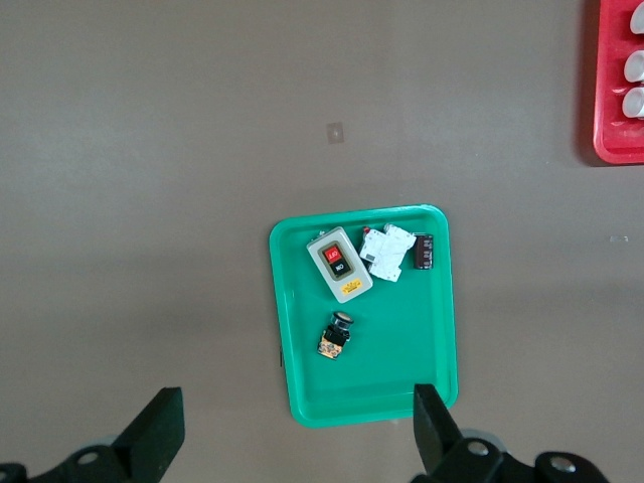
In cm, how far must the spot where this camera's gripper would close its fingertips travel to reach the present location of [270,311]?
45.3

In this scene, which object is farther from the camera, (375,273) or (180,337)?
(180,337)

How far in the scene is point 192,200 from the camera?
22.94 inches

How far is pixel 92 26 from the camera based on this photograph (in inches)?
21.42

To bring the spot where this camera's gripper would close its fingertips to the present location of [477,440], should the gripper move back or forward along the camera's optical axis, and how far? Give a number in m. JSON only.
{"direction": "back", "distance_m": 0.057}

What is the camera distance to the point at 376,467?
2.146ft

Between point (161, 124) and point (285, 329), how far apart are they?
1.156 ft

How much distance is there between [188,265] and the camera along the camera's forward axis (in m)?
0.60

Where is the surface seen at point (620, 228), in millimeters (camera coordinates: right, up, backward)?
(464, 27, -608)

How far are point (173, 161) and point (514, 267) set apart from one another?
0.55 metres

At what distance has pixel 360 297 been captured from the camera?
609 mm

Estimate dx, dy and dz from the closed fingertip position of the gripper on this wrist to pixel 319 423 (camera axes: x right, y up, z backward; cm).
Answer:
(0.1, -21.5, -44.4)

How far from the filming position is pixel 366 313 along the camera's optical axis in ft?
2.01

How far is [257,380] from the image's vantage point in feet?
2.05

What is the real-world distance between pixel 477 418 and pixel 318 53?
2.063 ft

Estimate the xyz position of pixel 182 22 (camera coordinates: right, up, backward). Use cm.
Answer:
(-20.2, 31.6, -54.7)

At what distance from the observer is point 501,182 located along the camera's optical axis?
1.943 feet

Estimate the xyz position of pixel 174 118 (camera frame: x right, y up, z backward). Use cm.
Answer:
(-21.9, 18.6, -56.5)

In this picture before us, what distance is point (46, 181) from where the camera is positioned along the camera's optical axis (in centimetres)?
57.3

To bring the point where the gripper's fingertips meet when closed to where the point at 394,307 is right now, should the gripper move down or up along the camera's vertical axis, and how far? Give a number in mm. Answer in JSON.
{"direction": "down", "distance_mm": 34}

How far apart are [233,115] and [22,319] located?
1.497ft

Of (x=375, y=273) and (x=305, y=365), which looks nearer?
(x=375, y=273)

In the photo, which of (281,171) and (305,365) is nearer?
(281,171)

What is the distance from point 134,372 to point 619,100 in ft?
2.81

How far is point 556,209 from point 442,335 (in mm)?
264
